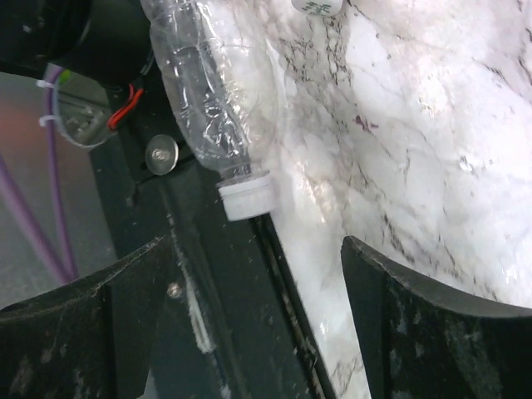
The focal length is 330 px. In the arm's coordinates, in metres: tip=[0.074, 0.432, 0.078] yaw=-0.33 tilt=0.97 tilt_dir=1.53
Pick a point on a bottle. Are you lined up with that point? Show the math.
Bottle: at (208, 41)
Spot straight below the gripper: (298, 236)
Offset right in the image: about -0.030 m
Offset up in the image: about 0.106 m
Image right, in the arm's axes = (cos(yaw), sin(yaw)) = (cos(-0.33), sin(-0.33)) = (0.946, -0.324)
Image up, in the arm's axes = (-sin(yaw), cos(yaw)) = (0.324, 0.946)
Move = offset right * image right + offset up * image up = -0.030 * (0.946, -0.324) + 0.106 * (0.324, 0.946) = (0.006, 0.110) m
Goal = tip + move = (0.074, 0.432) + (0.006, 0.110) = (0.080, 0.542) m
Length of the move = sqrt(0.006^2 + 0.110^2) = 0.110 m
Lined up (within 0.02 m)? 0.110 >= 0.02, so no
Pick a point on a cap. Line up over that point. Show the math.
Cap: at (248, 199)
Spot straight below the gripper: (298, 236)
Offset right in the image: about -0.019 m
Offset up in the image: about 0.023 m
Image right, in the arm's axes = (cos(yaw), sin(yaw)) = (cos(-0.33), sin(-0.33)) = (0.946, -0.324)
Image up, in the arm's axes = (-sin(yaw), cos(yaw)) = (0.324, 0.946)
Move = offset right * image right + offset up * image up = -0.019 * (0.946, -0.324) + 0.023 * (0.324, 0.946) = (-0.011, 0.028) m
Goal = tip + move = (0.074, 0.432) + (-0.011, 0.028) = (0.063, 0.460) m
Length of the move = sqrt((-0.011)^2 + 0.028^2) = 0.030 m
Already lined up (within 0.02 m)? 0.030 >= 0.02, so no
